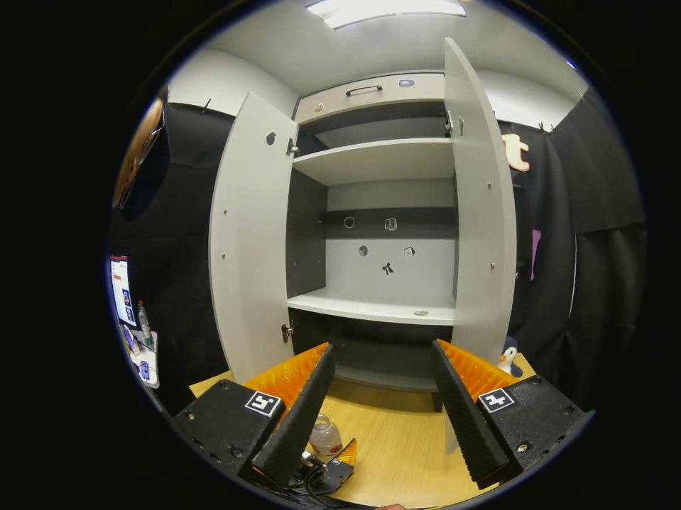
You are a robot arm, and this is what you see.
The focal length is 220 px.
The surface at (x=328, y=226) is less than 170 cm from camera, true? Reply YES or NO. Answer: YES.
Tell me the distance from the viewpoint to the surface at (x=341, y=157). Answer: 56.0 cm.
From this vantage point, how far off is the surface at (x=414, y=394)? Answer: 47.5 cm.
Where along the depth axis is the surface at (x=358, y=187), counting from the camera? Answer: 81.4 cm.
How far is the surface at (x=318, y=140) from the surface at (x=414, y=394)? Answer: 105.3 cm.
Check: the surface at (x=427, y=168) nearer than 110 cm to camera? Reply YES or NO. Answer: YES.
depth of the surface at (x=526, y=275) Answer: 68.3 cm.
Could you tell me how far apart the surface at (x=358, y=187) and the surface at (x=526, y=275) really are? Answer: 86.5 cm.
